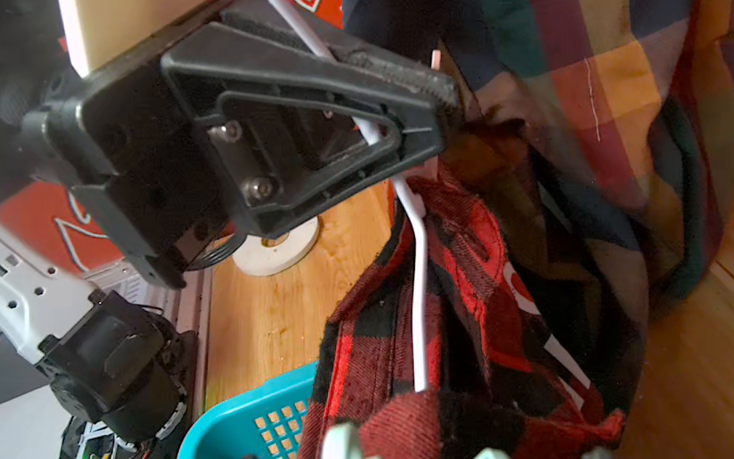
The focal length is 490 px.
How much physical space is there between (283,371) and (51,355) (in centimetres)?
20.4

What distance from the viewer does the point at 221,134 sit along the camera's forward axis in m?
0.15

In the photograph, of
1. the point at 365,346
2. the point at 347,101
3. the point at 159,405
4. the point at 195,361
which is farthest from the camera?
the point at 195,361

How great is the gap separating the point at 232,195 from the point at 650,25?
325 mm

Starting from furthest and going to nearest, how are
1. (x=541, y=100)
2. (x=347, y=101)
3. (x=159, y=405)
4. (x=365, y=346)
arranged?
(x=159, y=405) → (x=541, y=100) → (x=365, y=346) → (x=347, y=101)

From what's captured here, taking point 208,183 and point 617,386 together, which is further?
point 617,386

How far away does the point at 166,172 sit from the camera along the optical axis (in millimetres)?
156

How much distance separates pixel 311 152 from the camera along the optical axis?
171 mm

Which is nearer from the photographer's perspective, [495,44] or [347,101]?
[347,101]

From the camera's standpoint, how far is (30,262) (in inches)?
17.35

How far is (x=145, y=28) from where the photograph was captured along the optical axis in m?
0.16

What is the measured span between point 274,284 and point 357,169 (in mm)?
522

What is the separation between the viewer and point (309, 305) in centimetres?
60.5

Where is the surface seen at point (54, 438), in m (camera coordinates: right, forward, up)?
(-0.325, 0.576, -0.203)

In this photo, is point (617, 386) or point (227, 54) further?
point (617, 386)

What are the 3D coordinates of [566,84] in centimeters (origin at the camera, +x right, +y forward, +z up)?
(15.3, 35.2, 10.4)

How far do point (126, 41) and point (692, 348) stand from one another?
474 mm

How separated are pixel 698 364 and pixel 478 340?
1.156 feet

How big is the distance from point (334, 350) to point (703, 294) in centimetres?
41.7

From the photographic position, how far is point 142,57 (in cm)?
14.7

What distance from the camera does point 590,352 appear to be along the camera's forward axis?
1.264ft

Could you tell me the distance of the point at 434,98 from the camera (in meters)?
0.13

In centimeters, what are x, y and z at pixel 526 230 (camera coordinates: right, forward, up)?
(12.8, 37.6, 0.0)
